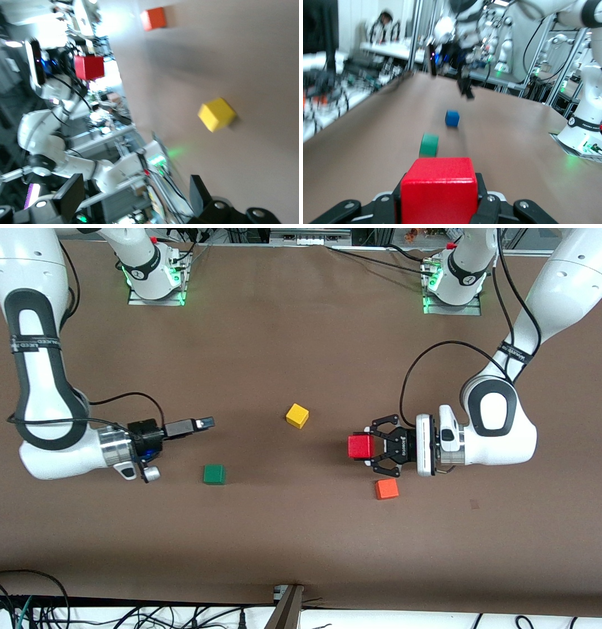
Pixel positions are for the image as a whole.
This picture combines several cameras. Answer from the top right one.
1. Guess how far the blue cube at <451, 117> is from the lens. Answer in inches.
30.1
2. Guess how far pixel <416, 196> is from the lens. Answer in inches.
4.5
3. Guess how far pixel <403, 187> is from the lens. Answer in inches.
4.5
